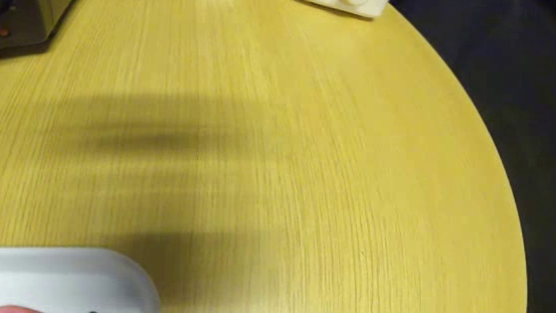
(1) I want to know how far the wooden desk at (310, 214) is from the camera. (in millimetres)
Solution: 183 mm.
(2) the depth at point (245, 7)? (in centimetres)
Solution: 35 cm.
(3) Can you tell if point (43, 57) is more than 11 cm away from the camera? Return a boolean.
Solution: True
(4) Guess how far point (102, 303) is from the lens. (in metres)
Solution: 0.12 m.
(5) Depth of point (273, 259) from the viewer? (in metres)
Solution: 0.16 m.
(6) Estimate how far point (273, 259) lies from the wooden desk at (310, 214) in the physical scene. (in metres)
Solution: 0.04 m.
